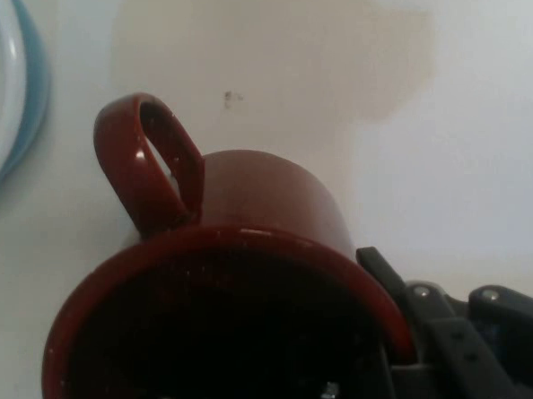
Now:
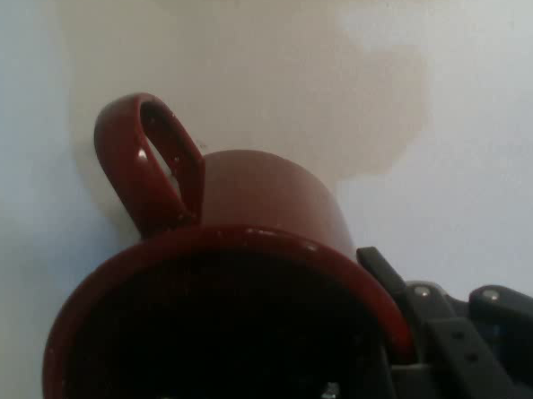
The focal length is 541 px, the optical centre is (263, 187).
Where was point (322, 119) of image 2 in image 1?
[345, 74]
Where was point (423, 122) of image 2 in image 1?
[436, 79]
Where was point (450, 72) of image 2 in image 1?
[462, 34]
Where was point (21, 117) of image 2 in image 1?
[91, 65]
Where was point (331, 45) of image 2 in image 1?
[355, 8]
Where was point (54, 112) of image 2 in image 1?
[118, 62]
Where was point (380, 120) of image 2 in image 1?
[396, 77]
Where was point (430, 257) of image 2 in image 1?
[436, 202]
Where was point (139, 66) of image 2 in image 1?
[189, 25]
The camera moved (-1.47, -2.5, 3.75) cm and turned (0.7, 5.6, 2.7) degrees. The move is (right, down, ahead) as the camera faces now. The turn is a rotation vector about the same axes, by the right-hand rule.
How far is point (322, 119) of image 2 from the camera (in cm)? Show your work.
In image 1: (345, 74)
Lens distortion: small
With the camera's turn undone = (345, 74) rotated by (-0.7, -5.6, -2.7) degrees = (286, 79)
Shift in y = 79 − 119 = -40 px
Pixels from centre = 79 − 187 = -108 px
Depth = (focal length × move down − pixels from centre × move ahead) ÷ shift = (541 × (-2.5) − (-108) × 3.75) ÷ (-40) = (-1352.5 − (-405)) ÷ (-40) = -947.5 ÷ (-40) = 23.7 cm
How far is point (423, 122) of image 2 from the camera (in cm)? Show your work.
In image 1: (436, 79)
Lens distortion: small
With the camera's turn undone = (436, 79) rotated by (-0.7, -5.6, -2.7) degrees = (374, 82)
Shift in x = 374 − 423 = -49 px
Pixels from centre = 374 − 263 = 111 px
Depth = (focal length × move right − pixels from centre × move ahead) ÷ shift = (541 × (-1.47) − 111 × 3.75) ÷ (-49) = (-795.27 − 416.25) ÷ (-49) = -1211.52 ÷ (-49) = 24.7 cm
